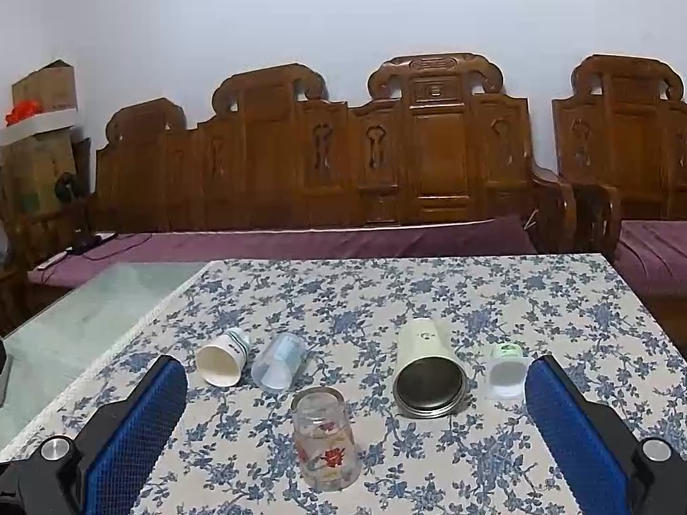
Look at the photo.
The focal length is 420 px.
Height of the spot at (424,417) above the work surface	0 mm
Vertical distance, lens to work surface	375 mm
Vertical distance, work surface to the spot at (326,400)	100 mm
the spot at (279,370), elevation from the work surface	25 mm
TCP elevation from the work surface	297 mm
